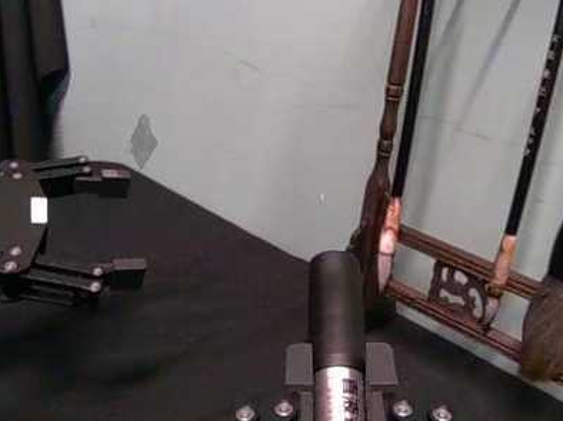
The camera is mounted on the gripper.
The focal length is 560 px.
please estimate depth for the spot at (399, 46)
In mm, please. Digits only.
369
Relative to the spot at (46, 416), how far back does the spot at (470, 207) sit? In mm, please. Digits only.
71
Is the spot at (47, 129) less than 1400 millimetres from the camera? Yes or no?
Yes
